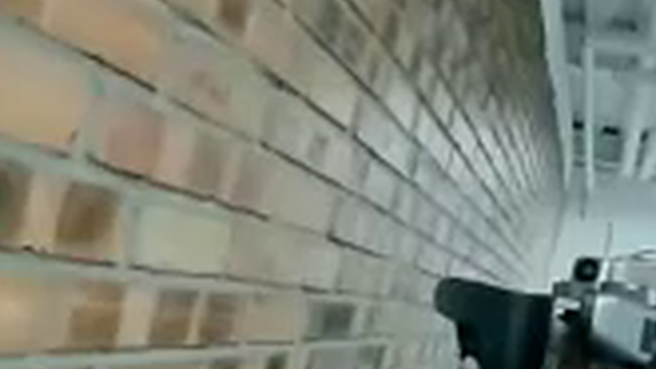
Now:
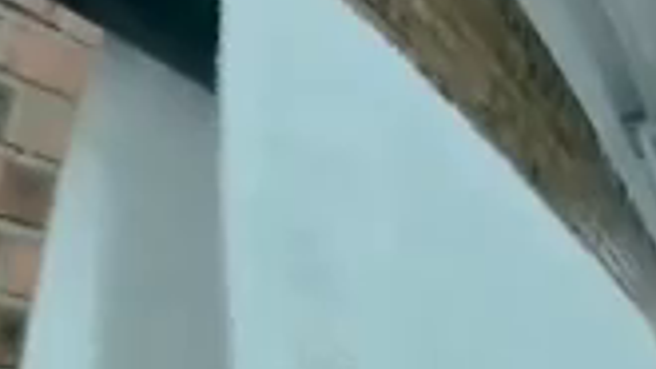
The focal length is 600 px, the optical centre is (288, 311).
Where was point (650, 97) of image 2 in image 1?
[594, 0]
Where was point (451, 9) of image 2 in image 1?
out of view
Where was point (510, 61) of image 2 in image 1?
out of view
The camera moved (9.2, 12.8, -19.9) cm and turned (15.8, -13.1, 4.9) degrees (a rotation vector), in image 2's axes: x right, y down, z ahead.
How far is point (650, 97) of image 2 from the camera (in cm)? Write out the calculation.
In image 1: (594, 0)
Lens distortion: too large to triangulate
Depth ≈ 231.3 cm
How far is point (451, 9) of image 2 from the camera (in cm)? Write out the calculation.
In image 1: out of view, so can't triangulate
Depth ≈ 106.0 cm
